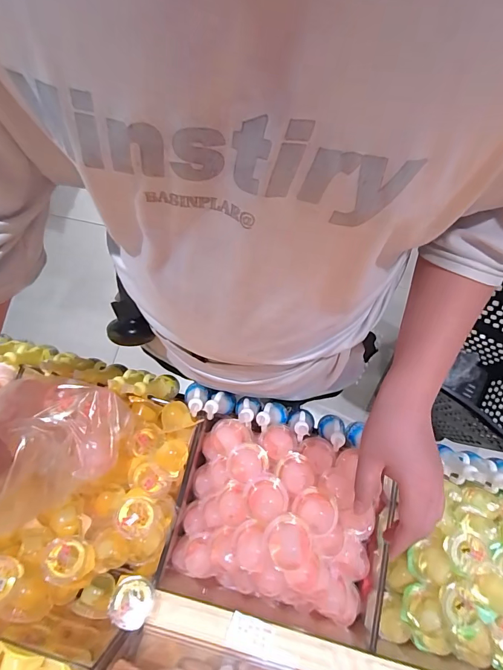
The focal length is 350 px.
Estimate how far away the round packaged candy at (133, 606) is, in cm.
47.1
